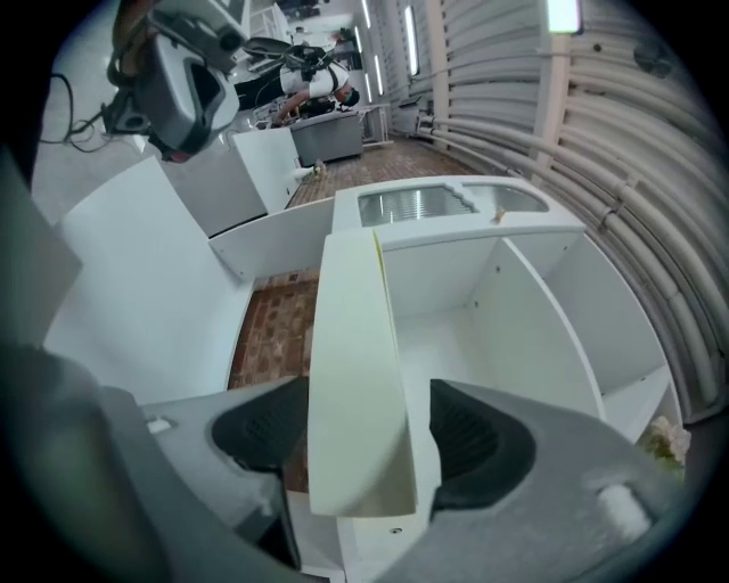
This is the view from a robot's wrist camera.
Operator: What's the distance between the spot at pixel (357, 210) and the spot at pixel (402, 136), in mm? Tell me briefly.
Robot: I'd say 4394 mm.
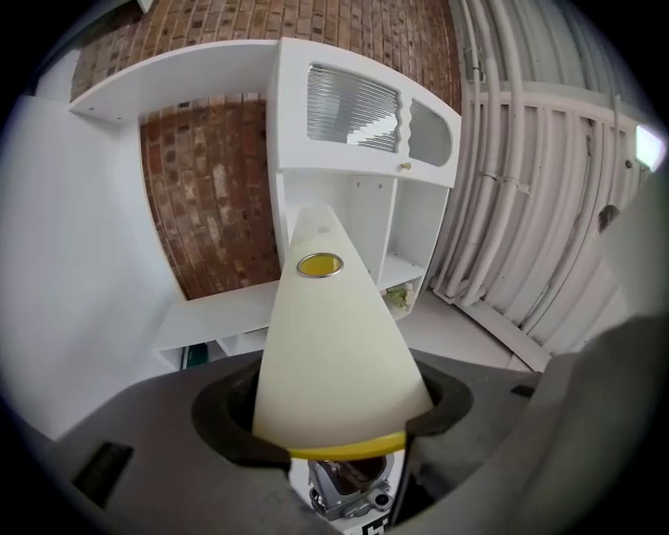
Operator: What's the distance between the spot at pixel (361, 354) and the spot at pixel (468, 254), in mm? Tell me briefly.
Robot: I'd say 1349 mm.
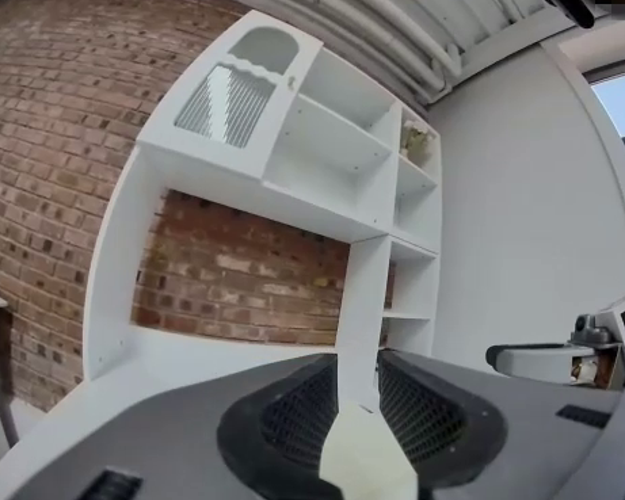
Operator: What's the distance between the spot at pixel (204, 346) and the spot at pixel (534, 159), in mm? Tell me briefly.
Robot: I'd say 1589 mm.
